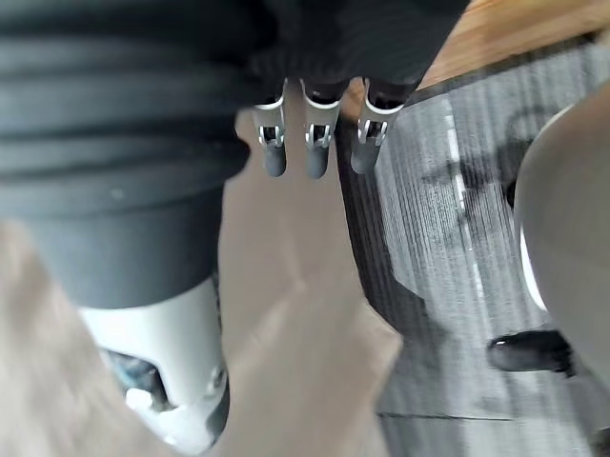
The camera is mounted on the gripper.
At what distance from the camera does the surface at <406, 149> appear?
576 millimeters
camera distance: the surface at <428, 162> less than the surface at <607, 169>? (Y/N)
N
Give me the range from the camera to the surface at <453, 266>.
577 millimeters
